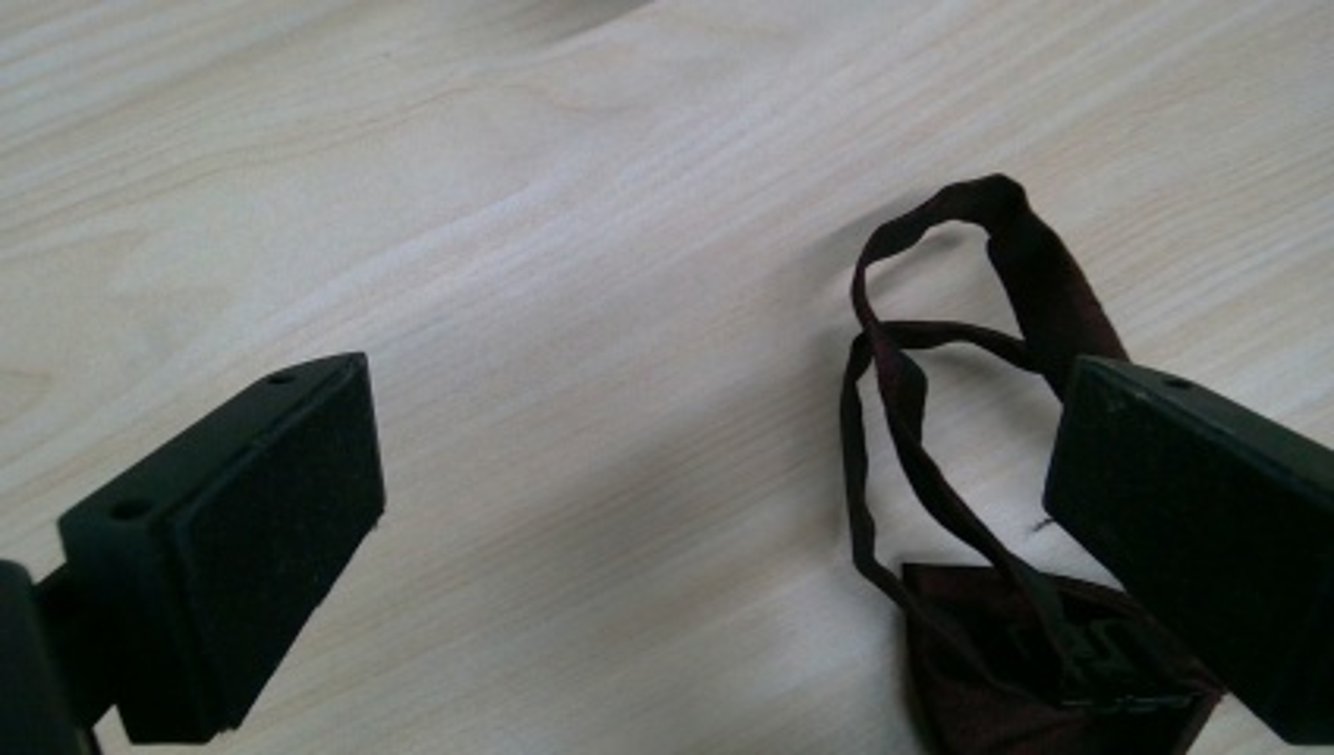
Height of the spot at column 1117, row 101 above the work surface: 0.0 cm
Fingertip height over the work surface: 3.7 cm
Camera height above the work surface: 14.7 cm
